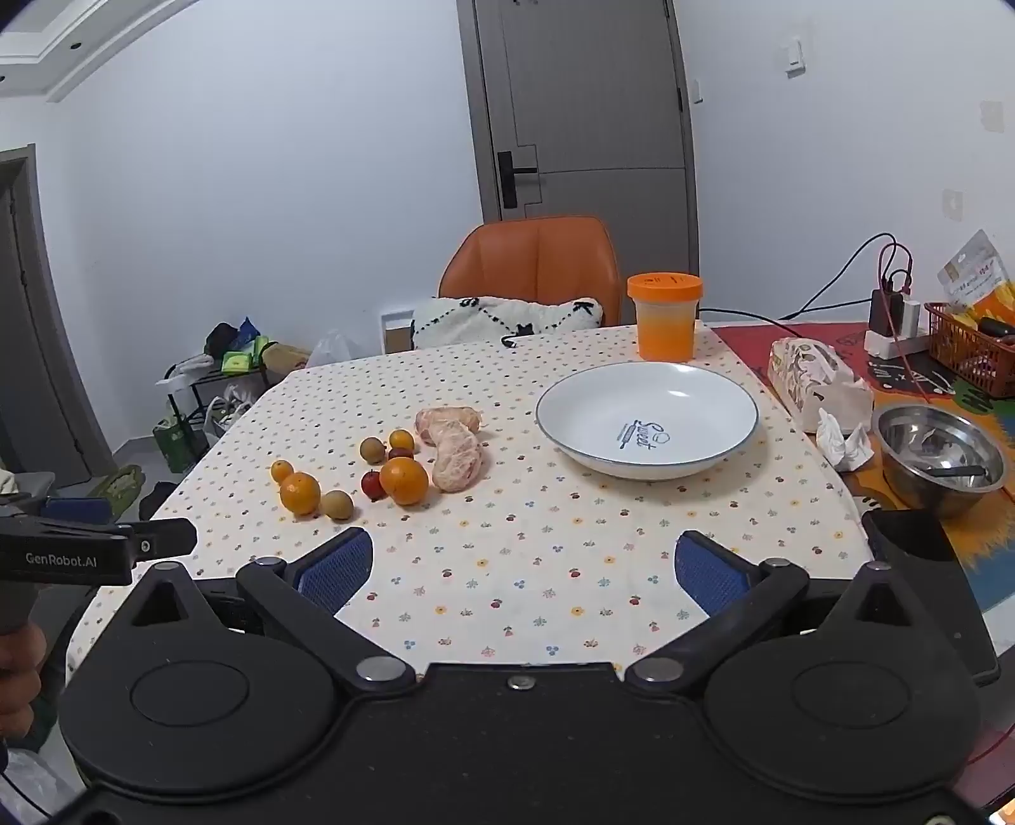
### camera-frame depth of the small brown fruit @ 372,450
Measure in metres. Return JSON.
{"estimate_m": 0.455}

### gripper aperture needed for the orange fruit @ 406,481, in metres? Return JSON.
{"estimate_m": 0.043}

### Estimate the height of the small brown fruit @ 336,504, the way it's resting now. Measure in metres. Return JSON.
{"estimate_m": 0.021}

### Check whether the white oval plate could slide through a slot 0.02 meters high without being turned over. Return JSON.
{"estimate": false}

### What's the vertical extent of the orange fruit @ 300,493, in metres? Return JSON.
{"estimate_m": 0.033}

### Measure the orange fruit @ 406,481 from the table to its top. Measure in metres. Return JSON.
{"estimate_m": 0.037}

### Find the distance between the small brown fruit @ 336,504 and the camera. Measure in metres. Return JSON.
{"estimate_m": 0.375}

